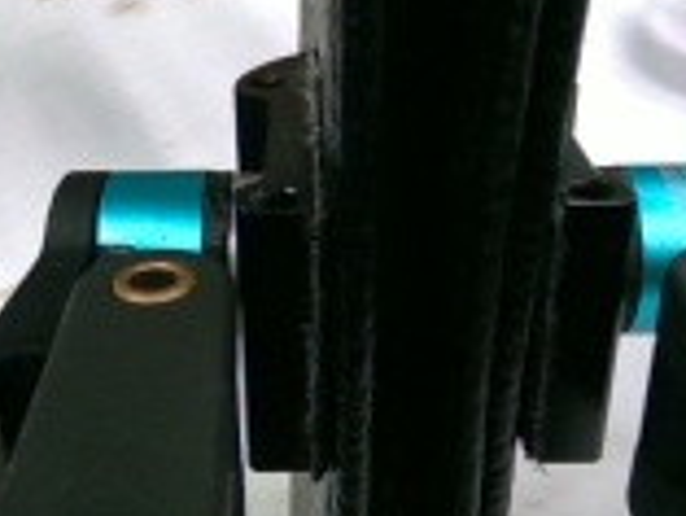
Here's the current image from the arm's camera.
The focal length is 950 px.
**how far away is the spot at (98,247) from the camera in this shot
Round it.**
Roughly 9 cm from the viewpoint.

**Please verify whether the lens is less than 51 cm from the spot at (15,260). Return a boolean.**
true

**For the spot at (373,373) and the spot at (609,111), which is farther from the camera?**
My answer is the spot at (609,111).

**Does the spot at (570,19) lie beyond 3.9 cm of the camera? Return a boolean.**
true

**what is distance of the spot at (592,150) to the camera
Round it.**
The spot at (592,150) sits about 29 cm away.

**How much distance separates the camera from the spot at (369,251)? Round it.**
The camera is 8 cm from the spot at (369,251).

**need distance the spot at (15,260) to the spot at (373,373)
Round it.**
Looks like 22 cm.

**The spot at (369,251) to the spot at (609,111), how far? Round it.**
I get 24 cm.

